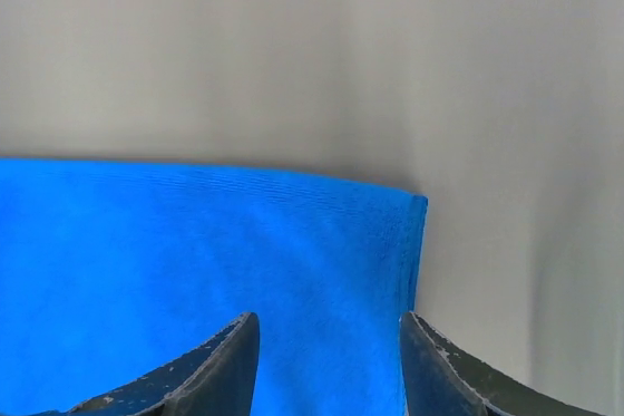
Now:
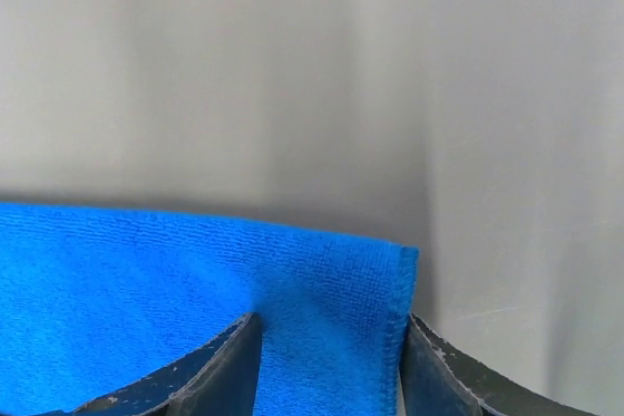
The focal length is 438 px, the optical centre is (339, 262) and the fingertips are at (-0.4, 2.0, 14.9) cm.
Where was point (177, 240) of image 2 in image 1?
[238, 188]
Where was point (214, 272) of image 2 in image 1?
[266, 212]
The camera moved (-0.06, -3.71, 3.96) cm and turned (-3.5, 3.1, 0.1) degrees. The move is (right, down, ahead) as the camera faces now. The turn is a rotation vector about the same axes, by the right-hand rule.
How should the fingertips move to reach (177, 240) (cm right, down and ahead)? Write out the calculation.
Same point in image 1: (238, 188)
Lens distortion: small
With the camera's turn undone = (238, 188) rotated by (3.5, -3.1, -0.1) degrees = (211, 159)
Disparity in y = 159 - 240 = -81 px
Pixels from centre = 159 - 262 = -103 px
Depth = (focal length * move down - pixels from centre * move ahead) / disparity = (438 * (-3.71) - (-103) * 3.96) / (-81) = (-1624.98 - (-407.88)) / (-81) = -1217.1 / (-81) = 15.0 cm
Right of the camera = (x - centre x) * depth / focal length = (177 - 339) * 15.0 / 438 = -5.5 cm
Down from the camera = (y - centre y) * depth / focal length = (240 - 262) * 15.0 / 438 = -0.8 cm
Offset = (right, down, depth) - fingertips = (-5.5, -0.8, 15.0) - (-0.4, 2.0, 14.9) = (-5.1, -2.8, 0.1) cm
Is that point where the fingertips would close? no
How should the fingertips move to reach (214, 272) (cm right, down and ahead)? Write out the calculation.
Same point in image 1: (266, 212)
Lens distortion: small
With the camera's turn undone = (266, 212) rotated by (3.5, -3.1, -0.1) degrees = (241, 184)
Disparity in y = 184 - 272 = -88 px
Pixels from centre = 184 - 262 = -78 px
Depth = (focal length * move down - pixels from centre * move ahead) / disparity = (438 * (-3.71) - (-78) * 3.96) / (-88) = (-1624.98 - (-308.88)) / (-88) = -1316.1 / (-88) = 15.0 cm
Right of the camera = (x - centre x) * depth / focal length = (214 - 339) * 15.0 / 438 = -4.3 cm
Down from the camera = (y - centre y) * depth / focal length = (272 - 262) * 15.0 / 438 = 0.3 cm
Offset = (right, down, depth) - fingertips = (-4.3, 0.3, 15.0) - (-0.4, 2.0, 14.9) = (-3.9, -1.7, 0.1) cm
Is that point where the fingertips would close? maybe
